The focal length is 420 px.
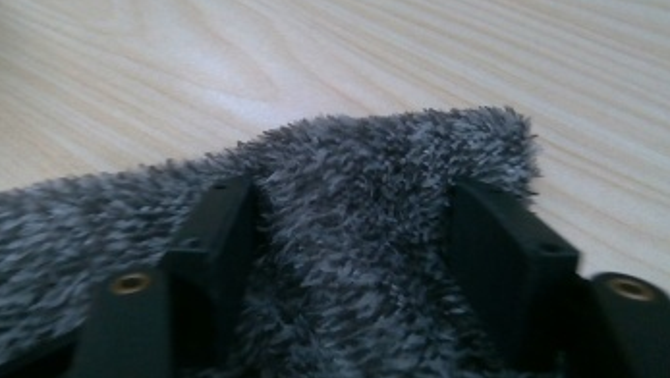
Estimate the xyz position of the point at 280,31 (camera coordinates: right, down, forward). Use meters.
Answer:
(-0.019, -0.056, 0.146)

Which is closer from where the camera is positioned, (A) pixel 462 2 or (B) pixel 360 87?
(B) pixel 360 87

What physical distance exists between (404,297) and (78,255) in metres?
0.06

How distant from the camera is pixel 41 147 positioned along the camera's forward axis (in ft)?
0.39

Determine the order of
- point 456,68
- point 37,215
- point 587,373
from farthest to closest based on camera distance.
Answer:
point 456,68
point 37,215
point 587,373

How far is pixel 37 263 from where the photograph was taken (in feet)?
0.28

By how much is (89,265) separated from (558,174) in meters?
0.12

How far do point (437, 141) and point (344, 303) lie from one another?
37 mm

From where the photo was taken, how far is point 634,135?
0.438ft

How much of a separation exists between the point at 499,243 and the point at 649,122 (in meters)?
0.10

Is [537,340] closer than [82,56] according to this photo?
Yes

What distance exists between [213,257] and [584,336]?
5.6 cm

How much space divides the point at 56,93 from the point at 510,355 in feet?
0.47

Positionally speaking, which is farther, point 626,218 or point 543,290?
point 626,218

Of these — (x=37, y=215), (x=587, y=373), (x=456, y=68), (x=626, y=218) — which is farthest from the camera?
(x=456, y=68)

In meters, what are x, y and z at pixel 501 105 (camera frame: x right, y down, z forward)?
(0.053, -0.027, 0.136)

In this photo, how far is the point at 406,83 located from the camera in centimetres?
13.8

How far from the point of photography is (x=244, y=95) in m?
0.13

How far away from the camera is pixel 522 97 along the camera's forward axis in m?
0.14

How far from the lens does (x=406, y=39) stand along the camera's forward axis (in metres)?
0.15

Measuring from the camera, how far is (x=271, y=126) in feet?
0.42

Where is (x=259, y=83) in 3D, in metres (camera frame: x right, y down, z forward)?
(-0.025, -0.034, 0.135)

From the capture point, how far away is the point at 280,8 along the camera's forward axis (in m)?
0.15
